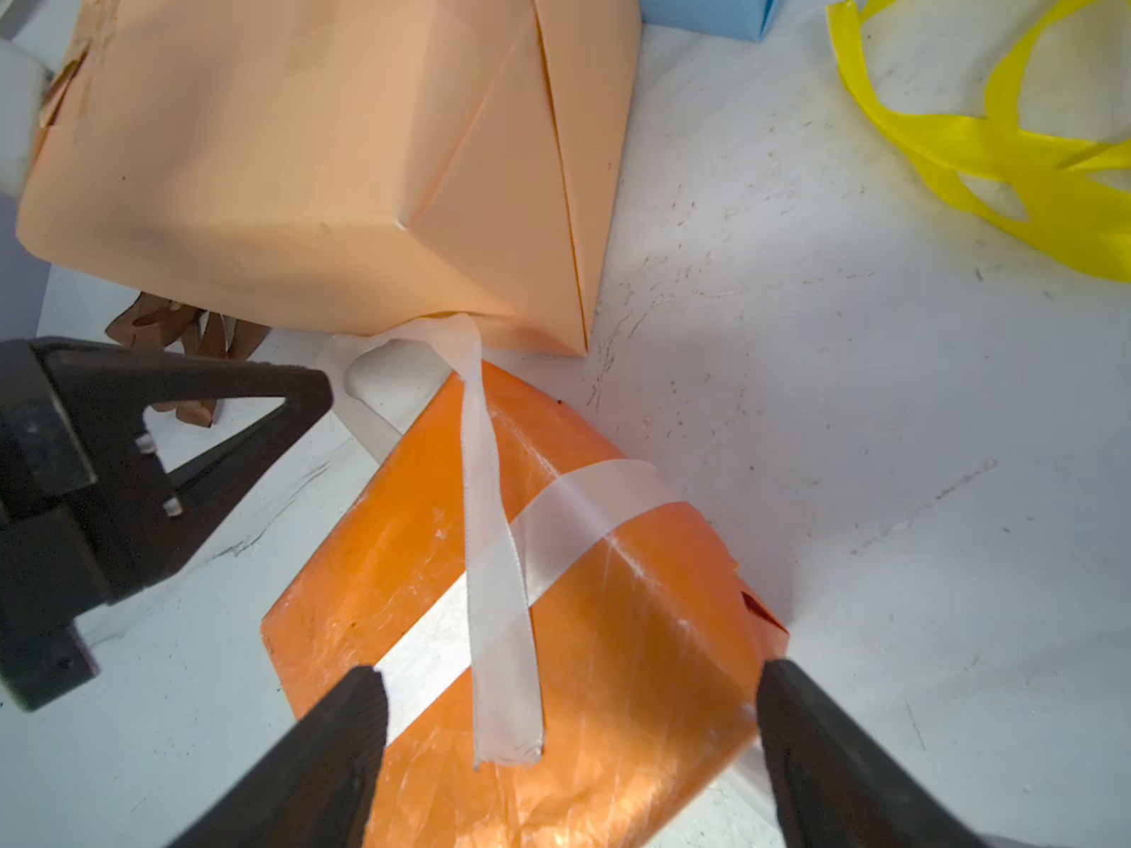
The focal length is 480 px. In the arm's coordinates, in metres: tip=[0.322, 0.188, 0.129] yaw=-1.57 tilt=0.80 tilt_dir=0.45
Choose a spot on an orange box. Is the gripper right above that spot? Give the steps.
Orange box: at (656, 635)
Spot straight below the gripper: (616, 658)
Gap right in the image: about 0.010 m
Gap up in the image: about 0.006 m
Image right, in the arm's axes = (cos(yaw), sin(yaw)) = (cos(-1.57), sin(-1.57)) = (0.001, -1.000)
Image up, in the arm's axes = (-sin(yaw), cos(yaw)) = (1.000, 0.001)
Move = gap right * image right + gap up * image up = 0.010 * (0.001, -1.000) + 0.006 * (1.000, 0.001) = (0.006, -0.010) m
New position = tip + move = (0.322, 0.188) + (0.006, -0.010) = (0.328, 0.178) m
Length of the move = sqrt(0.006^2 + (-0.010)^2) = 0.012 m
Lined up (within 0.02 m)? 0.012 < 0.02, so yes
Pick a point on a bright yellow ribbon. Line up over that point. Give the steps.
Bright yellow ribbon: at (1107, 223)
Spot straight below the gripper: (616, 658)
Gap right in the image: about 0.142 m
Gap up in the image: about 0.118 m
Image right, in the arm's axes = (cos(yaw), sin(yaw)) = (cos(-1.57), sin(-1.57)) = (0.001, -1.000)
Image up, in the arm's axes = (-sin(yaw), cos(yaw)) = (1.000, 0.001)
Move = gap right * image right + gap up * image up = 0.142 * (0.001, -1.000) + 0.118 * (1.000, 0.001) = (0.118, -0.142) m
New position = tip + move = (0.322, 0.188) + (0.118, -0.142) = (0.440, 0.046) m
Length of the move = sqrt(0.118^2 + (-0.142)^2) = 0.185 m
Lined up to begin with (within 0.02 m)? 0.185 >= 0.02, so no
